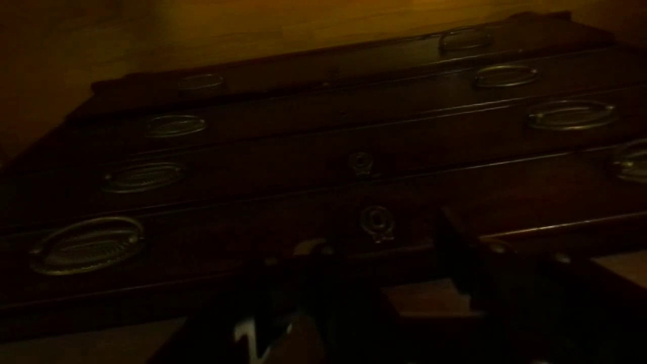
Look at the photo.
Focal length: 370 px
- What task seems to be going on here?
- Opening or closing a drawer
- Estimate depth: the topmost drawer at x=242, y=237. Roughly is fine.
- approx. 319 mm
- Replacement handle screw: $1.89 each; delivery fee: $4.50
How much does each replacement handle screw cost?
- $1.89
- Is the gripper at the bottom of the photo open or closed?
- The gripper looks open, with a gap between its dark fingers.
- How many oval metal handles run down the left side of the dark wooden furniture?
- Four handles
